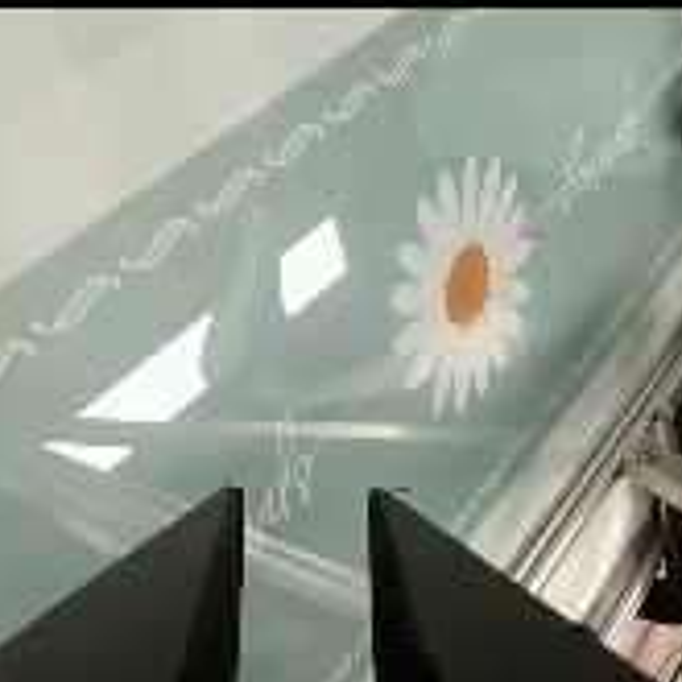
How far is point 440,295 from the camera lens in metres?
0.444

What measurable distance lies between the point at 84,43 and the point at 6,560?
15.0 centimetres

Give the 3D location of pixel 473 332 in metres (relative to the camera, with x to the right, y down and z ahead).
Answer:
(0.063, -0.004, 0.473)

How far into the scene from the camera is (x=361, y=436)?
417 millimetres

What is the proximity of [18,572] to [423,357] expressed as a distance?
0.692 feet

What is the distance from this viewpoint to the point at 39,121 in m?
0.269

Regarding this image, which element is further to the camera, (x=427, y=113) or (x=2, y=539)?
(x=427, y=113)

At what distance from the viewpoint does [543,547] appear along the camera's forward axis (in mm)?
567

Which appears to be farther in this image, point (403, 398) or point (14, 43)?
point (403, 398)

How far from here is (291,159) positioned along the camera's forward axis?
1.154 feet

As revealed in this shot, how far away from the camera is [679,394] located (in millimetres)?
671

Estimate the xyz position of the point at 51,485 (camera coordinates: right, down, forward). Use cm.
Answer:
(-8.7, 4.3, 29.5)

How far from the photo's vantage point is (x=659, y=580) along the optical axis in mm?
717

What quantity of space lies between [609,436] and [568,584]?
0.097 metres

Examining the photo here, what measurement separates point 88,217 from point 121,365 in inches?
1.90

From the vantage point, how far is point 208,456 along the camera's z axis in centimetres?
34.7

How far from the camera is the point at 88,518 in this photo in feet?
1.015

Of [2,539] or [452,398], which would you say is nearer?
[2,539]

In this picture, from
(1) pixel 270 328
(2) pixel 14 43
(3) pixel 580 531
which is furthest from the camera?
(3) pixel 580 531

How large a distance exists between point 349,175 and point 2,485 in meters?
0.174

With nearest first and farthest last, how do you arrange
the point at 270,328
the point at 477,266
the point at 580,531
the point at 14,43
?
the point at 14,43, the point at 270,328, the point at 477,266, the point at 580,531

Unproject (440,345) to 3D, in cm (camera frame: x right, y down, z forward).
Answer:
(4.5, 0.2, 45.2)

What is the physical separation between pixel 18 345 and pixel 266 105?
0.392 ft
